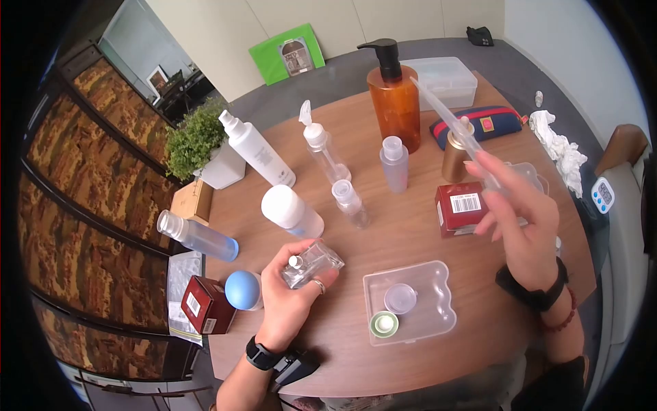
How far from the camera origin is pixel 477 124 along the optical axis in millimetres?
280

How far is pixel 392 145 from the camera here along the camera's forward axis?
0.766 ft

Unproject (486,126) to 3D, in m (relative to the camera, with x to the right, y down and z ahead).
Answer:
(0.255, -0.135, 0.272)

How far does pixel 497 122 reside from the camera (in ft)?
0.873

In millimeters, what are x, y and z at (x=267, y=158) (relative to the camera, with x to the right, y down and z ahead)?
(-107, -73, 307)

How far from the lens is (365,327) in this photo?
242 mm

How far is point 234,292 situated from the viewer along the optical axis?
273 millimetres

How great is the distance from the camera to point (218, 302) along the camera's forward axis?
311mm

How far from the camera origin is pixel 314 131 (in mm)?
246

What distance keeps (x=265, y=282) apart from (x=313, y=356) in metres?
0.123

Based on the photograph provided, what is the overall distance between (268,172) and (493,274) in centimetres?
37.6

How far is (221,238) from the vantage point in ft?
1.079

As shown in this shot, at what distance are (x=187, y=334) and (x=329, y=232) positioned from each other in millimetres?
409

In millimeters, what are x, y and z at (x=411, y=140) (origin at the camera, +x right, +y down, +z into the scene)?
(123, -107, 321)

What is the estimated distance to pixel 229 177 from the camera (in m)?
0.433

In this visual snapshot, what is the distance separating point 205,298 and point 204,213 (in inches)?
9.00
